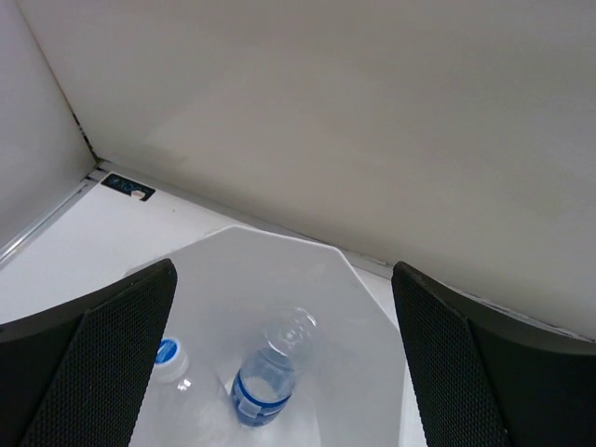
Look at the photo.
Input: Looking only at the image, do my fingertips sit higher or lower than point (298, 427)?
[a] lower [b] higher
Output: [b]
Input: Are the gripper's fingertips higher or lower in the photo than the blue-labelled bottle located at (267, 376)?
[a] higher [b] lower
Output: [a]
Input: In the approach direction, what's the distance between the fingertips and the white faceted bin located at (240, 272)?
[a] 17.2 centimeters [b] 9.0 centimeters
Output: [b]
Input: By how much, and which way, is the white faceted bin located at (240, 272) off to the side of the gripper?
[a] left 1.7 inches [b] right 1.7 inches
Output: [a]
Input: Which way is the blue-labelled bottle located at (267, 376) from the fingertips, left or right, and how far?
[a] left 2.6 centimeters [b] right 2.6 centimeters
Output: [a]
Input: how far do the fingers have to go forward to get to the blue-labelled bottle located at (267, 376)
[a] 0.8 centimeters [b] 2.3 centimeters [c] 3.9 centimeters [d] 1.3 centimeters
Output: [c]
